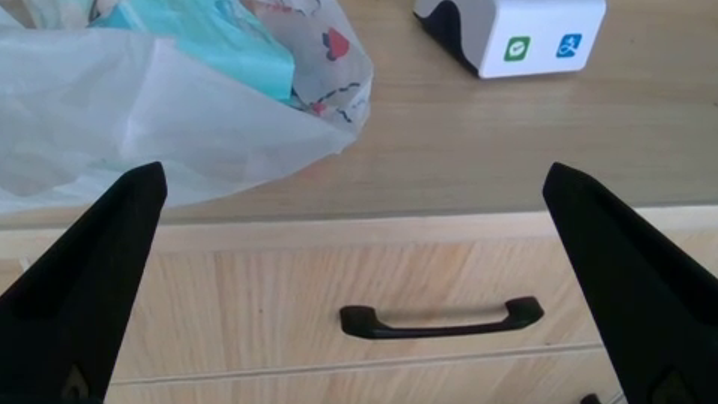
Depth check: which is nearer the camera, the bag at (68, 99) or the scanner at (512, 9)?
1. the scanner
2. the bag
2.
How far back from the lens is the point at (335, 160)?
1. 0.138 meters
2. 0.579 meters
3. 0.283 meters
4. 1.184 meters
3.
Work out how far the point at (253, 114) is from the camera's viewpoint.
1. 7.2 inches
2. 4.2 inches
1.
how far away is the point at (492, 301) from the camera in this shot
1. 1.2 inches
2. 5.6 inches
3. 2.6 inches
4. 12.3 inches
4.
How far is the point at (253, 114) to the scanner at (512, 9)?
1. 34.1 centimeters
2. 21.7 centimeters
2.
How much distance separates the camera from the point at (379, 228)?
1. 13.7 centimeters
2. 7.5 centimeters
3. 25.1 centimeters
3.
